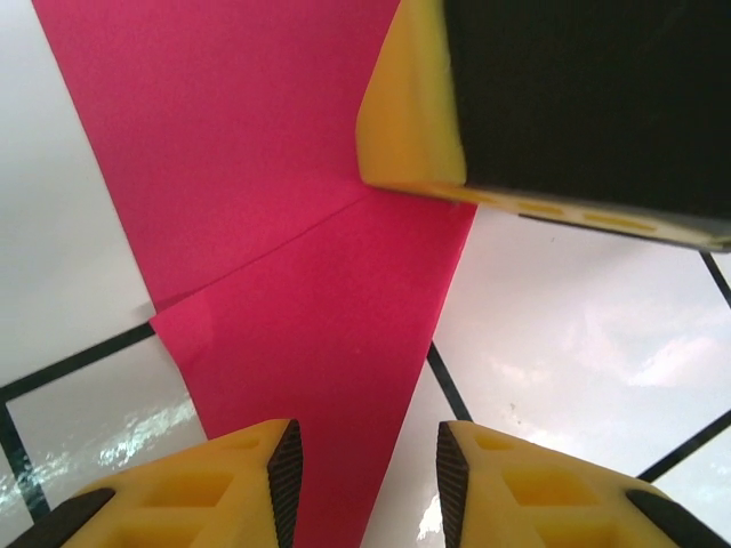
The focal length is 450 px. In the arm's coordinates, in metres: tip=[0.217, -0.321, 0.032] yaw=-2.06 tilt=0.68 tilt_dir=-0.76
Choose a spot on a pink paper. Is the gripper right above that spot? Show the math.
Pink paper: at (313, 336)
Going straight down, the gripper lands at: (348, 425)
Error right in the picture ≈ -0.009 m
Error up in the picture ≈ 0.023 m
Picture right, in the arm's axes = (cos(yaw), sin(yaw)) = (cos(-2.06), sin(-2.06)) = (-0.470, -0.883)
Picture up, in the arm's axes = (-sin(yaw), cos(yaw)) = (0.883, -0.470)
Move = error right × picture right + error up × picture up = -0.009 × (-0.470, -0.883) + 0.023 × (0.883, -0.470) = (0.025, -0.003) m
Goal = tip + move = (0.217, -0.321) + (0.025, -0.003) = (0.242, -0.324) m
Length of the move = √(0.025² + (-0.003)²) = 0.025 m
Lined up (within 0.02 m)? 0.025 ≥ 0.02, so no
